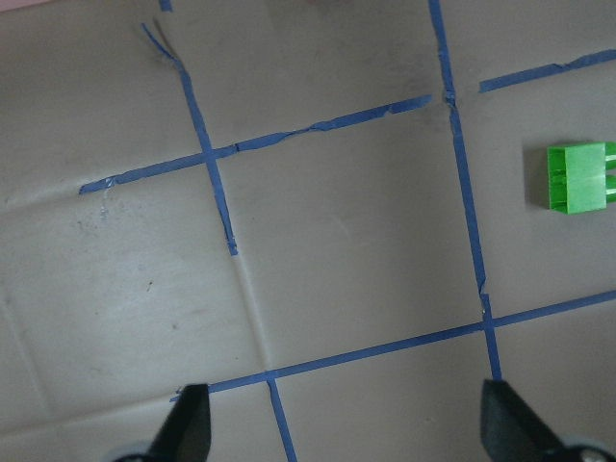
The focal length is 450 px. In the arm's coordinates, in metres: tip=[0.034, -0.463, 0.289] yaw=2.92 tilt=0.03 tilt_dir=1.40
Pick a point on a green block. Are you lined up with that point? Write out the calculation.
Green block: at (580, 185)
Going straight down, the gripper lands at: (322, 247)
Offset right in the image ≈ 0.239 m
Offset up in the image ≈ 0.059 m
Image right, in the arm's axes = (cos(yaw), sin(yaw)) = (cos(2.92), sin(2.92)) = (-0.976, 0.220)
Image up, in the arm's axes = (-sin(yaw), cos(yaw)) = (-0.220, -0.976)
Move = offset right × image right + offset up × image up = 0.239 × (-0.976, 0.220) + 0.059 × (-0.220, -0.976) = (-0.246, -0.005) m
Goal = tip + move = (0.034, -0.463) + (-0.246, -0.005) = (-0.212, -0.468) m
Length of the move = √((-0.246)² + (-0.005)²) = 0.246 m
Lined up (within 0.02 m)? 0.246 ≥ 0.02, so no
